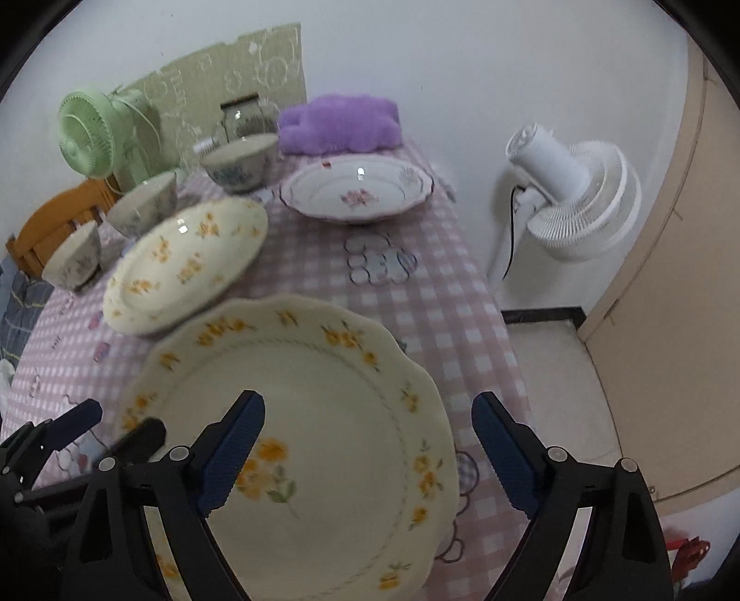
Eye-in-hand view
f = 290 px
more remote of point (601,243) and point (151,248): Point (601,243).
point (428,109) observed depth: 46 cm.
distance from camera to point (167,334): 22 cm.
nearest pick (point (570,399), point (256,278)): Point (256,278).
